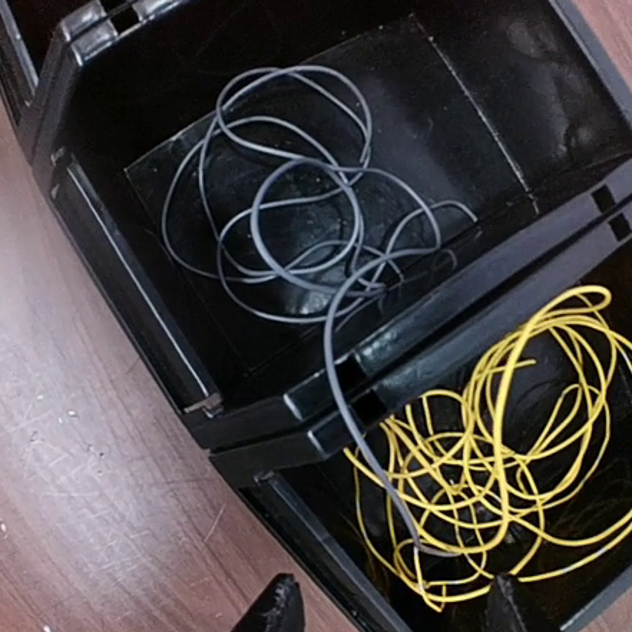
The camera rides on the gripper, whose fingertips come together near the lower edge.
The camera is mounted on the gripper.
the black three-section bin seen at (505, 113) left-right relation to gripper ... right
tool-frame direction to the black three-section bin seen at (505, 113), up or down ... up
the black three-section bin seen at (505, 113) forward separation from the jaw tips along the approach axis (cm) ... 14.4
